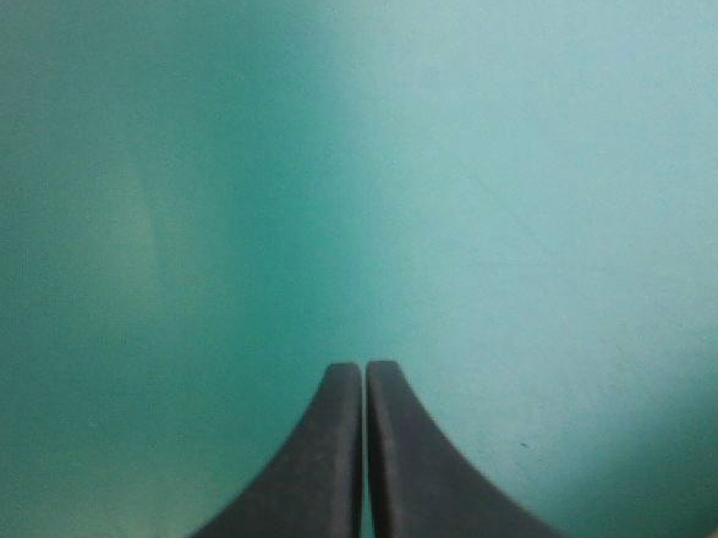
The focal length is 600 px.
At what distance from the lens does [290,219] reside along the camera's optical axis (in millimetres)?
357

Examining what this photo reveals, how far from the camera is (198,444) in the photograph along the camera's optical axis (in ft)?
1.07

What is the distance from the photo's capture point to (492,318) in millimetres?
338

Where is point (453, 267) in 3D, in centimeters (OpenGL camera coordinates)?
(5.4, 0.1, -34.7)

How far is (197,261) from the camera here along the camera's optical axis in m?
0.35

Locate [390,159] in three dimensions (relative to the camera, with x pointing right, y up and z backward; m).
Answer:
(0.019, 0.067, -0.365)

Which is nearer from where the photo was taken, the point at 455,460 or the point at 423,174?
the point at 455,460

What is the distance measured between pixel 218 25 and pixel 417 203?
0.18m

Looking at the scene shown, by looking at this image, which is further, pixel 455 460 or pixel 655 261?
pixel 655 261

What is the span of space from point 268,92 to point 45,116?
5.54 inches

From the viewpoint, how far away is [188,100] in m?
0.38

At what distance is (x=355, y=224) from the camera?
356 millimetres

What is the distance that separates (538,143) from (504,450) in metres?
0.18

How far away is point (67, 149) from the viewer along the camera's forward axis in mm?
373

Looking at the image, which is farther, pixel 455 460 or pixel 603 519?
pixel 603 519

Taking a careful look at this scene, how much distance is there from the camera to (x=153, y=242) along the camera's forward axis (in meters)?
0.36

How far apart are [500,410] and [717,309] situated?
13.0 centimetres

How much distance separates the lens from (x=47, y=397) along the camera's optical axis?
337 millimetres

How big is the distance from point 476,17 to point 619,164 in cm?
13.0

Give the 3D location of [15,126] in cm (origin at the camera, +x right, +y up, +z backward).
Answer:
(-21.5, 9.0, -38.0)
